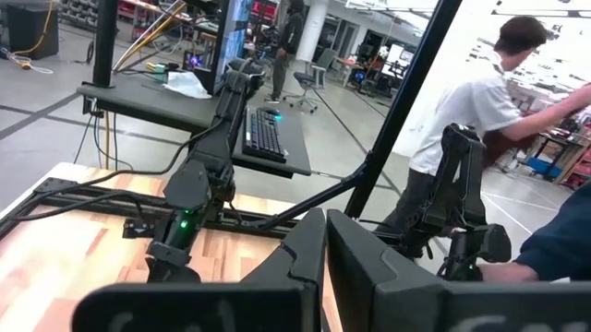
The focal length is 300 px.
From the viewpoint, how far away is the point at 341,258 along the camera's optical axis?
82 millimetres

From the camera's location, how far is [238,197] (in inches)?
36.83

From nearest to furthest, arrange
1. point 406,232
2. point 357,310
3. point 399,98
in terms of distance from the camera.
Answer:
point 357,310, point 399,98, point 406,232

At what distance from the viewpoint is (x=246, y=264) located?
2.380 ft

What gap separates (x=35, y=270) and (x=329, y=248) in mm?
733

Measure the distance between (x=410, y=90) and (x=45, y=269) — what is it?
82.3 cm

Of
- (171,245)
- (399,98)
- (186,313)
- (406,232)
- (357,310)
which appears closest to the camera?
(186,313)

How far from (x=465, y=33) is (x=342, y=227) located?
441.3cm

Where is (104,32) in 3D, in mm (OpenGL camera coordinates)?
(-602, 425, -920)

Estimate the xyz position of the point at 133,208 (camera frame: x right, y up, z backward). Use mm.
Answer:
(-438, -106, -788)

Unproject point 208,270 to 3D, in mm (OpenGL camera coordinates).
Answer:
(-204, -230, -673)

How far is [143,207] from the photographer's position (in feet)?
2.579

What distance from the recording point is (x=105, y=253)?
65.5 centimetres

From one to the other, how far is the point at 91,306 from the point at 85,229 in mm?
827

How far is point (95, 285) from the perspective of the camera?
0.581 m

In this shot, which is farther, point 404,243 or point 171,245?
point 404,243

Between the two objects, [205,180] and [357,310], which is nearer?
[357,310]

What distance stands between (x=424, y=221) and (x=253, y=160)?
604mm

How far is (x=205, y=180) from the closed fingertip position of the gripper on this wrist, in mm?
396

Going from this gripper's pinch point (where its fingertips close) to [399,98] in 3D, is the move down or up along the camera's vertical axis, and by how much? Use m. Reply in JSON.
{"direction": "up", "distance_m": 0.172}

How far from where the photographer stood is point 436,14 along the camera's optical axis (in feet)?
1.826

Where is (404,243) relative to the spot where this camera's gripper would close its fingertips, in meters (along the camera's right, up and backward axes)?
(0.326, -0.215, -0.832)

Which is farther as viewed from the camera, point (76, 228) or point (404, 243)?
point (404, 243)

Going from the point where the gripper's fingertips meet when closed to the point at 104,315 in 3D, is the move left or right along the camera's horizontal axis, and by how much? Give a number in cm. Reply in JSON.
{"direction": "left", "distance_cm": 3.3}

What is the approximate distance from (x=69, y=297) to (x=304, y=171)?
764 mm

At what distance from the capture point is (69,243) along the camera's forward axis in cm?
65.0

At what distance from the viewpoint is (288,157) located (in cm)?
118.4
